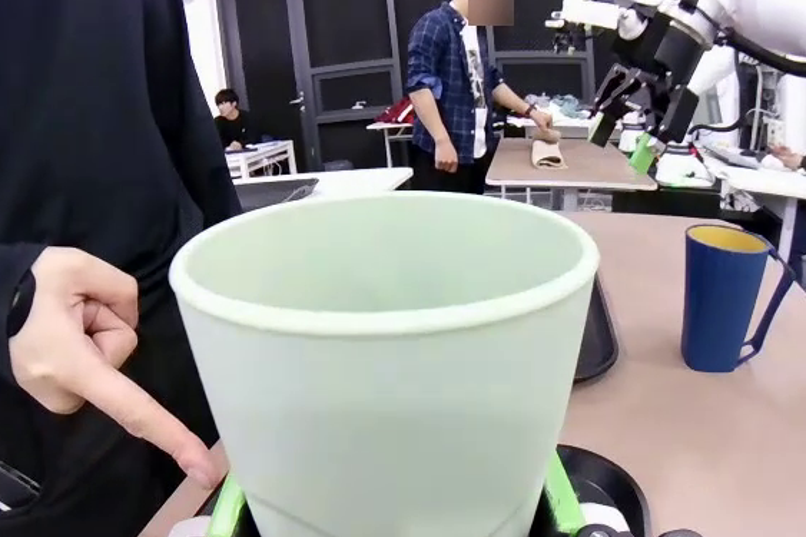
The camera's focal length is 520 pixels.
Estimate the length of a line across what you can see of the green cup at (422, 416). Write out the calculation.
True size ≈ 6.4 cm
Edges: (214, 416), (564, 416)
Apparent size = 564 - 214 = 350 px
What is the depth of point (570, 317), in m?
0.078
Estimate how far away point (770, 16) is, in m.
0.376
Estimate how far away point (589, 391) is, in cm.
39.1
